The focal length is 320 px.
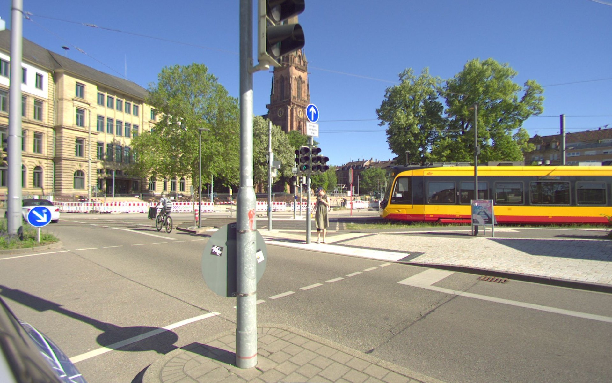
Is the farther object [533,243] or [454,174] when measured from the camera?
[454,174]

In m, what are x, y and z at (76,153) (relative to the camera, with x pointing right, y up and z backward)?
(-36.49, 5.86, -51.76)

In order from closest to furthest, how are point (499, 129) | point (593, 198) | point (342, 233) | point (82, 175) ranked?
point (342, 233)
point (593, 198)
point (499, 129)
point (82, 175)

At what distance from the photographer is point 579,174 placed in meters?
16.8

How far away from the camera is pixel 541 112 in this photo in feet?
142

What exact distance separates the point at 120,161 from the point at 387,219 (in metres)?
53.5

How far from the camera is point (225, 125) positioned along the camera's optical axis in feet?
152

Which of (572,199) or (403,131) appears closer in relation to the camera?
(572,199)

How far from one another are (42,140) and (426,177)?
5214 centimetres

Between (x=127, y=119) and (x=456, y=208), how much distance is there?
58.5m

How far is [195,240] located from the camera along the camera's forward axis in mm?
11790

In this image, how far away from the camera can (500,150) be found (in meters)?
41.5

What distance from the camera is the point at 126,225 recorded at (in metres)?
18.7

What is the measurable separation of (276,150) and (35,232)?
157ft

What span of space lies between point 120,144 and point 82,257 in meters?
56.0

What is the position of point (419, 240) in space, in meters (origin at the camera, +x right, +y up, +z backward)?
(3.90, -1.62, -10.52)

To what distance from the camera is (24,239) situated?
1009cm

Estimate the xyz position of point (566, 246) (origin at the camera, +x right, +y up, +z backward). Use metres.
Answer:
(7.78, -1.59, -9.34)

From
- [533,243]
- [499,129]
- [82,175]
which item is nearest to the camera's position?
[533,243]

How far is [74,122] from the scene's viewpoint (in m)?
47.6

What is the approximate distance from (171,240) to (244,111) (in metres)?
10.5

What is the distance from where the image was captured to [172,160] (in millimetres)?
43947

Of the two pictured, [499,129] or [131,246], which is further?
[499,129]
